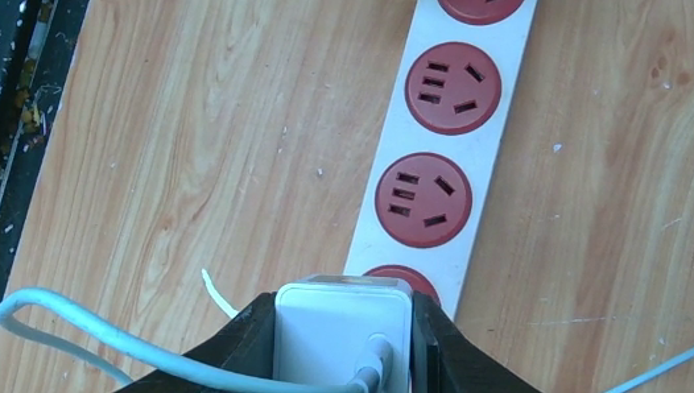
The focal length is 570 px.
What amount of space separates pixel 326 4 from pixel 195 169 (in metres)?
0.098

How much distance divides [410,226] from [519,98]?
79 mm

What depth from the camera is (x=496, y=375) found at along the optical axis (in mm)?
89

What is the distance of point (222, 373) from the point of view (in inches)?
3.48

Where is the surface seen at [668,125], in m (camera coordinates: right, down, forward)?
(0.133, -0.029, 0.231)

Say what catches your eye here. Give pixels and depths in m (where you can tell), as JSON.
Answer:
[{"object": "white cable", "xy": [143, 350]}, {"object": "white plug", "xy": [342, 350], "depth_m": 0.124}]

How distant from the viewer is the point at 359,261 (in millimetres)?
219

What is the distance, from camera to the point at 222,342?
0.351 feet

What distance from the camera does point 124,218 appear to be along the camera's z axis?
273 millimetres

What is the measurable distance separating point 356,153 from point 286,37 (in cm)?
6.5

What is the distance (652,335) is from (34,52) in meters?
0.329

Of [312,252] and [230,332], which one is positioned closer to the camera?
[230,332]

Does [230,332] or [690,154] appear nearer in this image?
[230,332]

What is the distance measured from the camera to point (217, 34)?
278 millimetres

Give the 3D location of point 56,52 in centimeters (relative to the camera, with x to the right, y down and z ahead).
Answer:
(-15.4, -7.6, 31.1)

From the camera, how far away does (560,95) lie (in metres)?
0.242

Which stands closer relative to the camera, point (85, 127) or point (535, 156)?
point (535, 156)

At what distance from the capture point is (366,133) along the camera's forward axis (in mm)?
256
